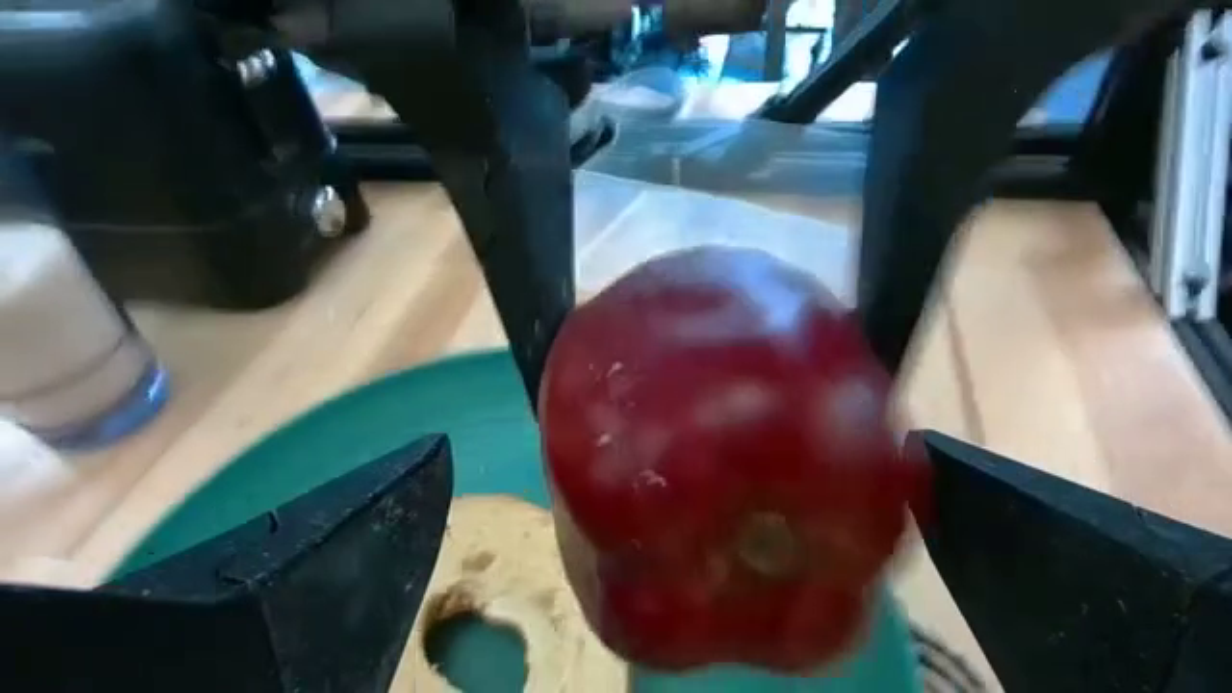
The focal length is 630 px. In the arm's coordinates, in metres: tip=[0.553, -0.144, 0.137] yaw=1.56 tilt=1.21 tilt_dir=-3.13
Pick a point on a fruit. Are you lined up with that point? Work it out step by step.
Fruit: pixel (738, 480)
Going straight down, the gripper lands at: (680, 462)
Error right in the picture ~ 0.007 m
Error up in the picture ~ -0.018 m
Picture right, in the arm's axes = (cos(yaw), sin(yaw)) = (cos(1.56), sin(1.56)) = (0.011, 1.000)
Picture up, in the arm's axes = (-sin(yaw), cos(yaw)) = (-1.000, 0.011)
Move = error right * picture right + error up * picture up = 0.007 * (0.011, 1.000) + (-0.018) * (-1.000, 0.011) = (0.018, 0.007) m
Target = tip + move = (0.553, -0.144) + (0.018, 0.007) = (0.571, -0.137) m
Length of the move = sqrt(0.018**2 + 0.007**2) = 0.019 m
Lined up (within 0.02 m)? 0.019 < 0.02, so yes
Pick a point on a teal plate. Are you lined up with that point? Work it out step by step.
Teal plate: pixel (455, 397)
Going straight down, the gripper lands at: (680, 462)
Error right in the picture ~ -0.088 m
Error up in the picture ~ 0.122 m
Picture right, in the arm's axes = (cos(yaw), sin(yaw)) = (cos(1.56), sin(1.56)) = (0.011, 1.000)
Picture up, in the arm's axes = (-sin(yaw), cos(yaw)) = (-1.000, 0.011)
Move = error right * picture right + error up * picture up = -0.088 * (0.011, 1.000) + 0.122 * (-1.000, 0.011) = (-0.123, -0.087) m
Target = tip + move = (0.553, -0.144) + (-0.123, -0.087) = (0.430, -0.231) m
Length of the move = sqrt((-0.123)**2 + (-0.087)**2) = 0.151 m
Lined up (within 0.02 m)? 0.151 >= 0.02, so no
